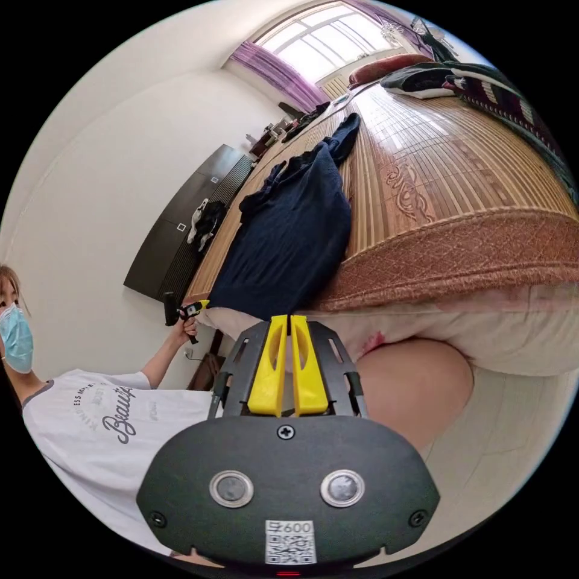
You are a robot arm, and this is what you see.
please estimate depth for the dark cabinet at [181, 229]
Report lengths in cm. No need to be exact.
About 152 cm.
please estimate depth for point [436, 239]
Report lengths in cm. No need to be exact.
About 11 cm.
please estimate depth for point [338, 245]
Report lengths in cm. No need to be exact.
About 23 cm.
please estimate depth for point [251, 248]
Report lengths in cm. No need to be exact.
About 47 cm.
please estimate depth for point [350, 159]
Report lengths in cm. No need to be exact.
About 31 cm.
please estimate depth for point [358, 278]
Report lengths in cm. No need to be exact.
About 19 cm.
